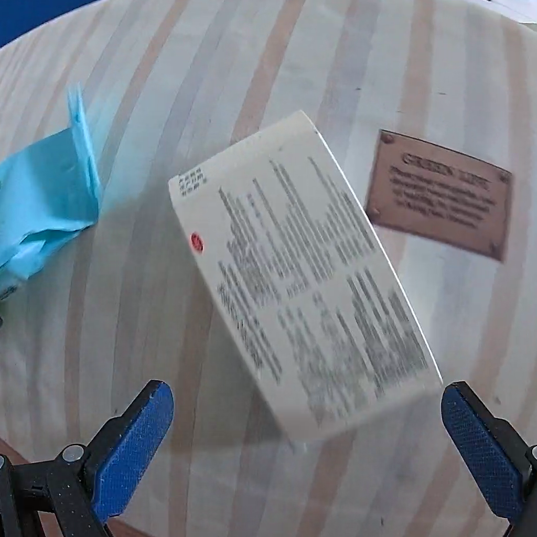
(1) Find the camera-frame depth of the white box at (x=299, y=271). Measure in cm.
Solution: 13.0 cm
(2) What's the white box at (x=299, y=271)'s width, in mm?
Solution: 72 mm
